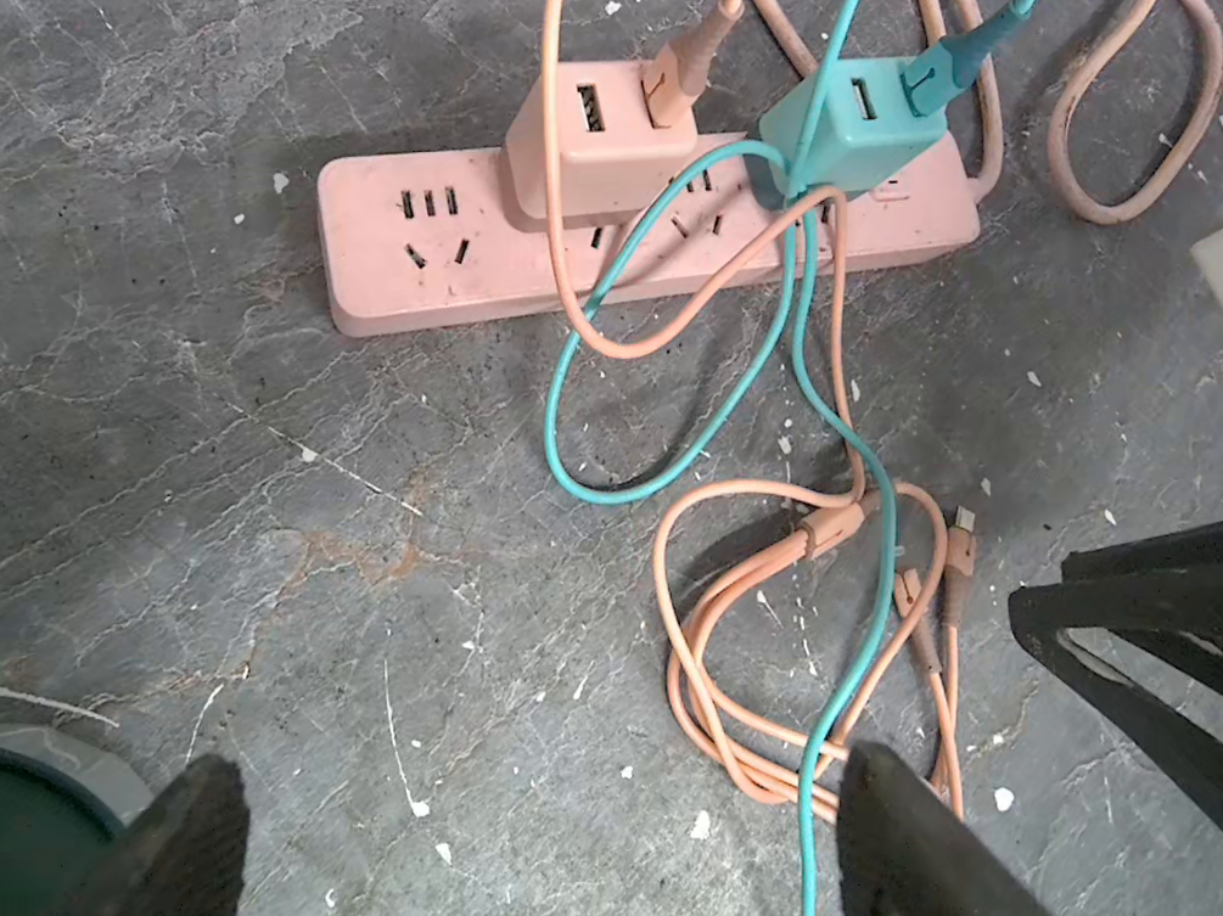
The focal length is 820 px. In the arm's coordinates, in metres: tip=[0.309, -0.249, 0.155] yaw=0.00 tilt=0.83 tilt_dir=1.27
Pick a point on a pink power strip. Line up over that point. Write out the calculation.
Pink power strip: pixel (433, 262)
Going straight down, the gripper lands at: (384, 704)
Offset right in the image ~ 0.004 m
Offset up in the image ~ 0.110 m
Image right, in the arm's axes = (cos(yaw), sin(yaw)) = (cos(0.00), sin(0.00)) = (1.000, 0.000)
Image up, in the arm's axes = (-sin(yaw), cos(yaw)) = (0.000, 1.000)
Move = offset right * image right + offset up * image up = 0.004 * (1.000, 0.000) + 0.110 * (0.000, 1.000) = (0.004, 0.110) m
New position = tip + move = (0.309, -0.249) + (0.004, 0.110) = (0.313, -0.139) m
Distance to move = sqrt(0.004**2 + 0.110**2) = 0.110 m
Already lined up (within 0.02 m)? 0.110 >= 0.02, so no
